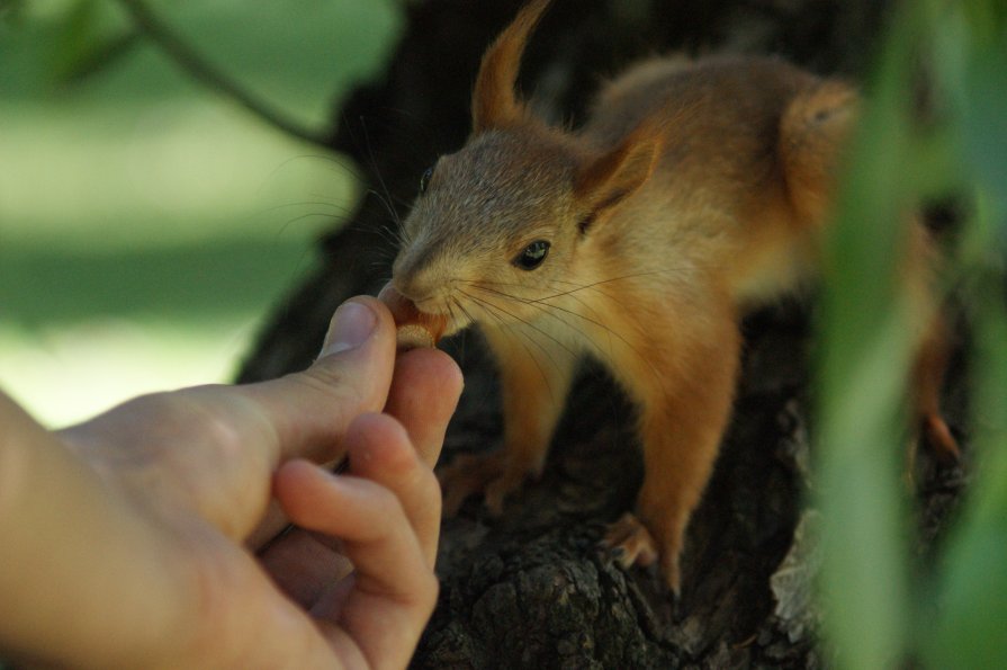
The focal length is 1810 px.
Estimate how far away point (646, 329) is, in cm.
37.2
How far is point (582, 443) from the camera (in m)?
0.388
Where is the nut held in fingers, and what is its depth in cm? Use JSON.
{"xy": [411, 321], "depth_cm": 32.4}
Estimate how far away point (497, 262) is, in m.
0.347
